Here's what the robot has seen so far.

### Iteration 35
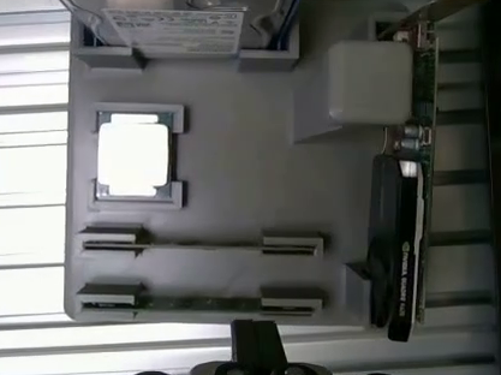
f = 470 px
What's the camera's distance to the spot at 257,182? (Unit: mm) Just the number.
301

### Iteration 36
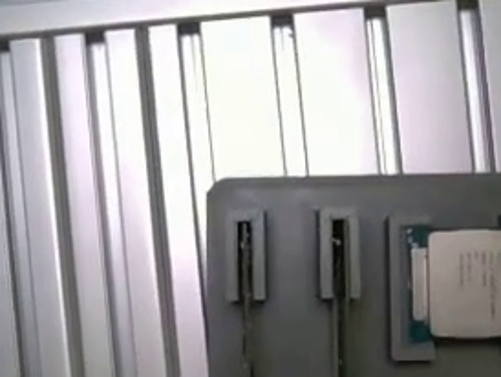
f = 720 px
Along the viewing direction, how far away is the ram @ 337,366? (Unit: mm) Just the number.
283
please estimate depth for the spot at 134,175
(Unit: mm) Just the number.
312
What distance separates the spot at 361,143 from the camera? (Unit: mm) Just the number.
308

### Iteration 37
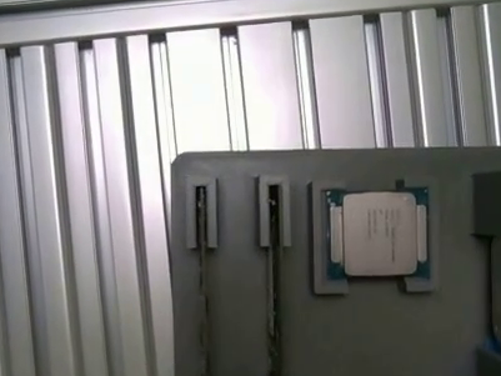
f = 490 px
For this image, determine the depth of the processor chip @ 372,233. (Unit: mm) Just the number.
254

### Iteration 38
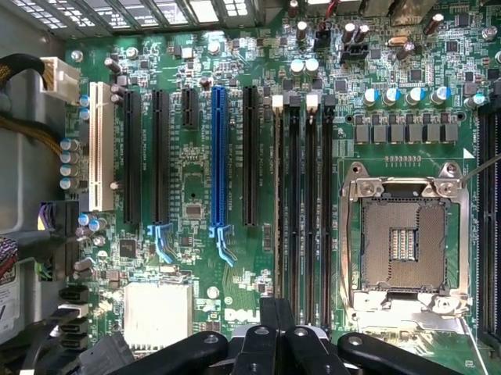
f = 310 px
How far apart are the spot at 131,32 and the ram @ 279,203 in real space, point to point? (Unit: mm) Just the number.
158
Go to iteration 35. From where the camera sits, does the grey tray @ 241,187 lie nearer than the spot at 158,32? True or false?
False

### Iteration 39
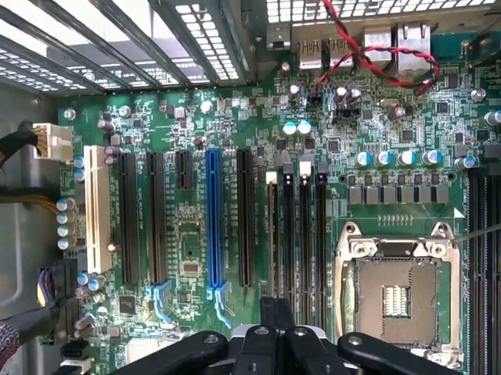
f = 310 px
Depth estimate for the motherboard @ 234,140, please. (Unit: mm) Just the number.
208
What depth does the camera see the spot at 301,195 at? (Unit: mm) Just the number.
198

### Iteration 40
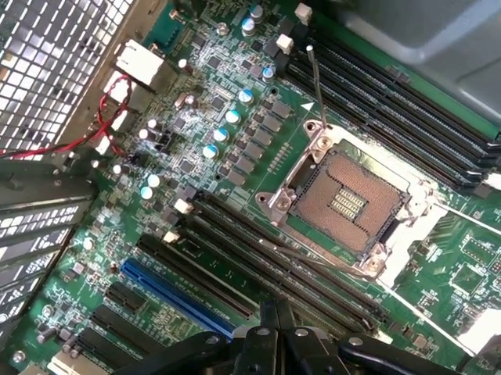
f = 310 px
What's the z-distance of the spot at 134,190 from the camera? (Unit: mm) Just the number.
210
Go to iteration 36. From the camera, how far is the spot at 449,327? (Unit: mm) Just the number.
277
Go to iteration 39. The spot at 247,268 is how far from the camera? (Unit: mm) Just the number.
200
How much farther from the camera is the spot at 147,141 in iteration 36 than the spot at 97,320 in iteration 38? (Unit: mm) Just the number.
94
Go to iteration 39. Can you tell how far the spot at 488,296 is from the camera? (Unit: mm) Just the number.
191
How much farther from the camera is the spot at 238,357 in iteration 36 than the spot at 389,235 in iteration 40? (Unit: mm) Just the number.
92
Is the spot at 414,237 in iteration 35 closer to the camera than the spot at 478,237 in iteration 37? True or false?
True
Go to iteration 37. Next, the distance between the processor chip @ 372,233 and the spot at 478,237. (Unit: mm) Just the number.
62
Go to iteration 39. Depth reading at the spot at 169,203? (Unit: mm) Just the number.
214
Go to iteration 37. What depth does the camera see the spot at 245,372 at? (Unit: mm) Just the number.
258
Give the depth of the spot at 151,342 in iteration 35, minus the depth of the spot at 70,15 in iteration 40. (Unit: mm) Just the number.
177
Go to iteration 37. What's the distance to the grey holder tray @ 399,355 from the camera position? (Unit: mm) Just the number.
265
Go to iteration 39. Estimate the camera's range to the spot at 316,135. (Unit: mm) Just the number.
201
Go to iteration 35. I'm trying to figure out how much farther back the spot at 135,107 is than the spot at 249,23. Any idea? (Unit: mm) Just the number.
69
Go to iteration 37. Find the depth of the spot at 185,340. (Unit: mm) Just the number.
258
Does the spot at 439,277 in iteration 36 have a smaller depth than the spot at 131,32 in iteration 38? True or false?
False
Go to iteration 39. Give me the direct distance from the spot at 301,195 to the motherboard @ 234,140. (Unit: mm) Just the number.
58
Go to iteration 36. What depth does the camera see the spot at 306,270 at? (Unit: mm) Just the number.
293
